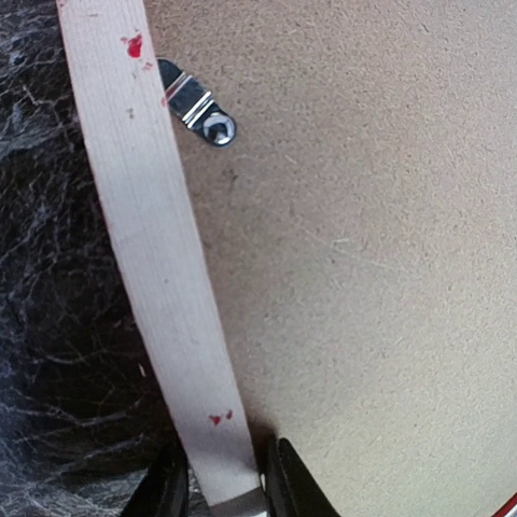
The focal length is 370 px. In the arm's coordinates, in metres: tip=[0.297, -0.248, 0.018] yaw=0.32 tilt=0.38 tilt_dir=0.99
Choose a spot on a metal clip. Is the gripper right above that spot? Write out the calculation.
Metal clip: pixel (190, 101)
Spot straight below the gripper: (226, 455)
Gap right in the picture: about -0.006 m
Gap up in the picture: about 0.091 m
Picture right, in the arm's axes = (cos(yaw), sin(yaw)) = (cos(0.32), sin(0.32)) = (0.949, 0.315)
Picture up, in the arm's axes = (-sin(yaw), cos(yaw)) = (-0.315, 0.949)
Move = gap right * picture right + gap up * picture up = -0.006 * (0.949, 0.315) + 0.091 * (-0.315, 0.949) = (-0.034, 0.084) m
Goal = tip + move = (0.297, -0.248) + (-0.034, 0.084) = (0.263, -0.164) m
Distance to move = sqrt((-0.034)^2 + 0.084^2) = 0.091 m
Lined up (within 0.02 m)? 0.091 >= 0.02, so no
